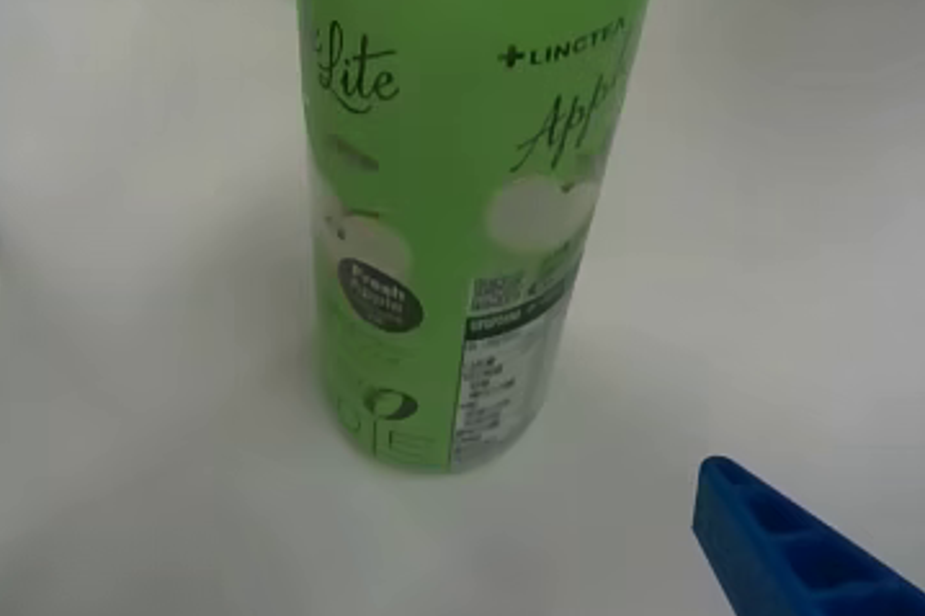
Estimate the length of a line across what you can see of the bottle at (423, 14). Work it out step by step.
Physical span ≈ 5.8 cm
Opposite edges: (300, 14), (642, 14)
Span in pixels = 642 − 300 = 342 px
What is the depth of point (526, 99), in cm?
16.6
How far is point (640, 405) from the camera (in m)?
0.286
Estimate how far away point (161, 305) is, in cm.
31.3
